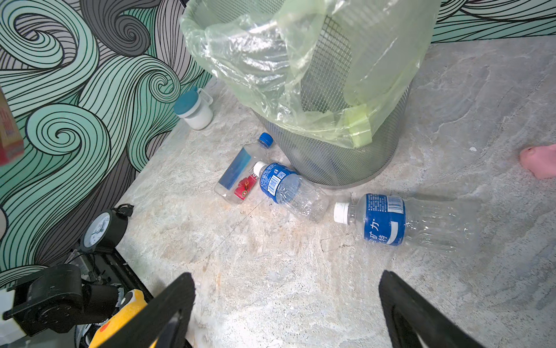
1. Say how far the tool tip is from the blue-capped bottle located at x=241, y=169.
~0.322 m
2. Is the toppled blue-labelled bottle located at x=391, y=223 left or right of the gripper, and by how much?
right: 0.135 m
3. The toppled blue-labelled bottle located at x=391, y=223 — depth?
~0.247 m
